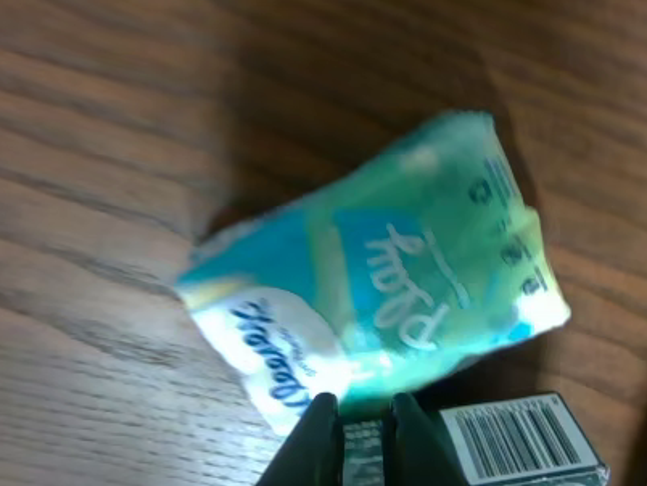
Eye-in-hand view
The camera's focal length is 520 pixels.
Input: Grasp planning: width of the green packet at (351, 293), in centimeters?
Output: ~4.9 centimeters.
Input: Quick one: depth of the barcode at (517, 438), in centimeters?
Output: ~11.6 centimeters.
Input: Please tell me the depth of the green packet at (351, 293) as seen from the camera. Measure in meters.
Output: ~0.104 meters.
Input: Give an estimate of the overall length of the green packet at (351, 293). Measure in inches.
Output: ~2.8 inches.
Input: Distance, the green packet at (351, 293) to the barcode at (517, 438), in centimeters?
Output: ~5.1 centimeters.
